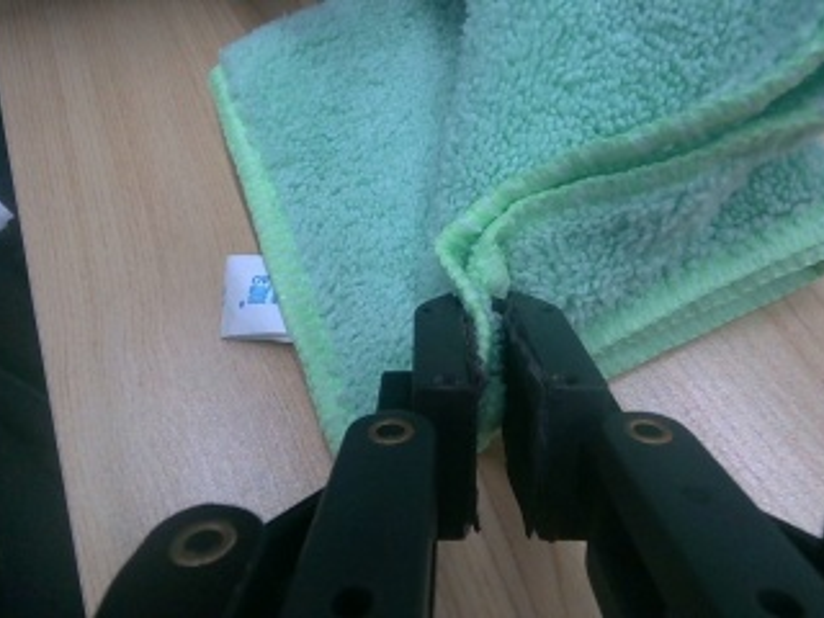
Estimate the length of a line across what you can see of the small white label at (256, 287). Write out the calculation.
Physical span: about 2.0 cm
Endpoints: (256, 256), (256, 338)
Span in the image = 338 - 256 = 82 px
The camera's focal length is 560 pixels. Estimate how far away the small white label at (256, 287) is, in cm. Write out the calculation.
Distance = focal length * physical span / span in the image = 560 * 2.0 / 82 = 13.7 cm
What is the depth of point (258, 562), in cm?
5.3
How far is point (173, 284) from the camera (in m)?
0.144
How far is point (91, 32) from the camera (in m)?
0.192
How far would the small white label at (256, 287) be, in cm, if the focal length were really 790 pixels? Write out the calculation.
Distance = focal length * physical span / span in the image = 790 * 2.0 / 82 = 19.3 cm
